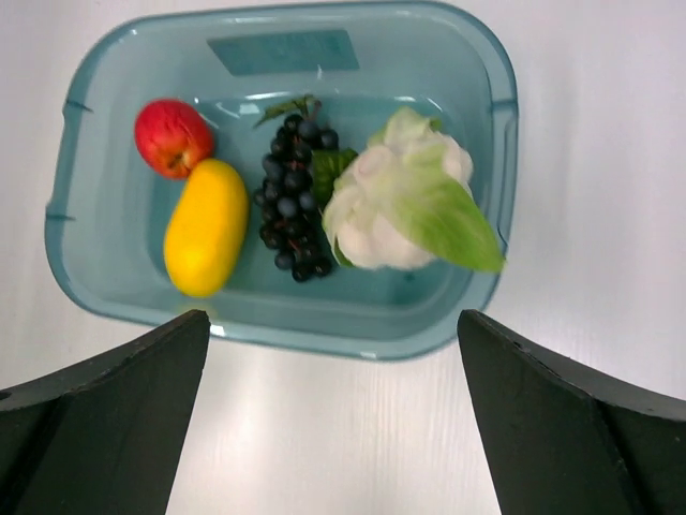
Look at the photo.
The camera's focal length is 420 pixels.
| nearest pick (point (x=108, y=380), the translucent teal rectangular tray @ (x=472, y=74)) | point (x=108, y=380) |
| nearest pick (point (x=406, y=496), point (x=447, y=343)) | point (x=447, y=343) |
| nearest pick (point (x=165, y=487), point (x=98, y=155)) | point (x=165, y=487) |
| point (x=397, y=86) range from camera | 35.8 centimetres |
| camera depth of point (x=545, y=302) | 32.4 centimetres |
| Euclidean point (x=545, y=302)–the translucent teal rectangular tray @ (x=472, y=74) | 17.8 centimetres |
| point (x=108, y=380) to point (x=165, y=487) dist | 4.7 centimetres |
